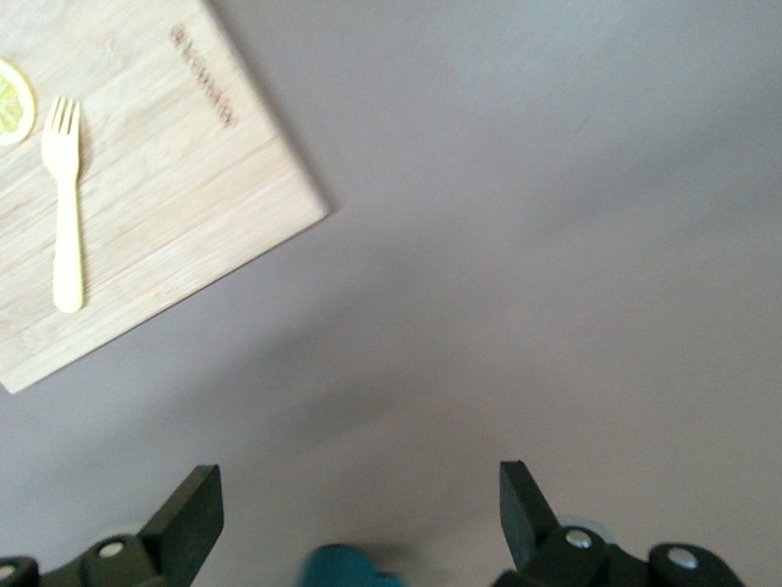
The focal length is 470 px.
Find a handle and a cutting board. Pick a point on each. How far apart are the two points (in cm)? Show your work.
Handle: pixel (69, 281), depth ≈ 36.4 cm
Cutting board: pixel (193, 186), depth ≈ 33.8 cm
Gap across the image ≈ 12.8 cm
Depth gap = 36.4 − 33.8 = 2.6 cm
Straight-line distance = √(gap across the image² + depth gap²) = √(12.8² + 2.6²) = 13.1 cm
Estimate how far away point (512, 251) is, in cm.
34.9
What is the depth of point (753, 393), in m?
0.367
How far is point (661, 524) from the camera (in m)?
0.413
